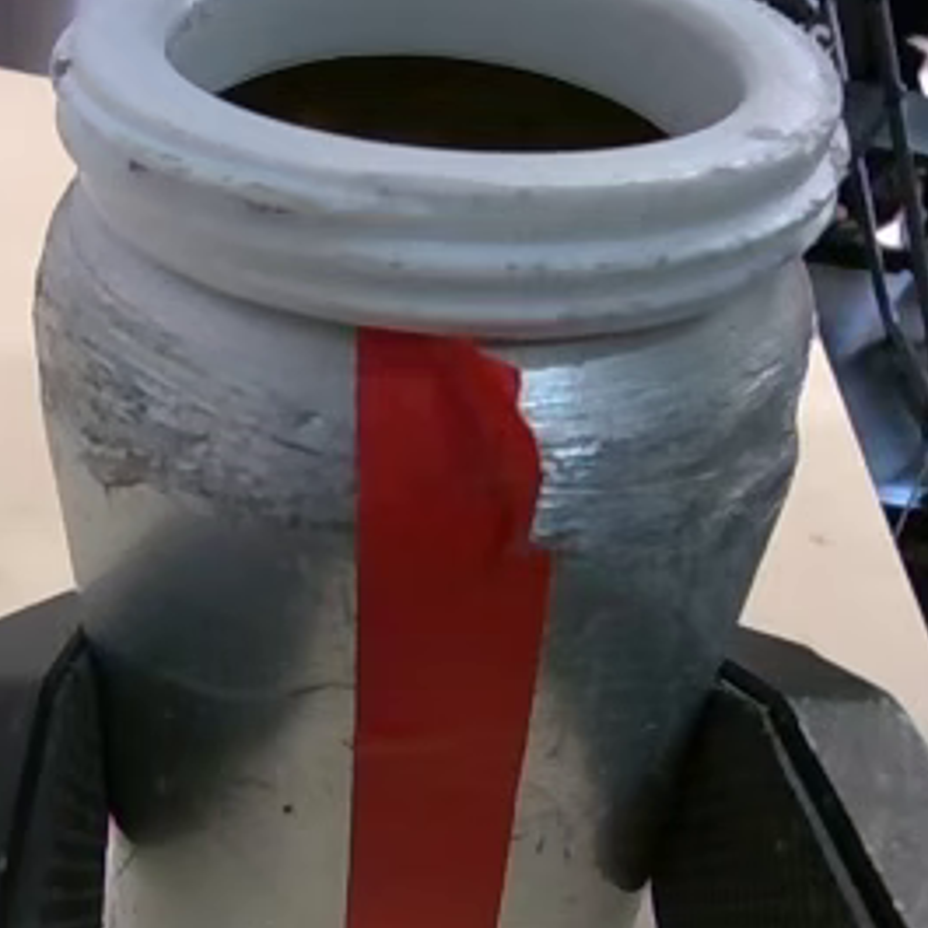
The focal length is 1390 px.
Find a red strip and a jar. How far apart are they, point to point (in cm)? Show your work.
Red strip: pixel (453, 576), depth ~ 6.7 cm
Jar: pixel (421, 425), depth ~ 6.4 cm
Offset across the image ~ 0.7 cm
Depth offset = 6.7 - 6.4 = 0.3 cm
Straight-line distance = sqrt(offset across the image**2 + depth offset**2) = sqrt(0.7**2 + 0.3**2) = 0.8 cm
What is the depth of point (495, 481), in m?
0.065
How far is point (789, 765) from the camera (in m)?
0.075
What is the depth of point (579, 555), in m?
0.067
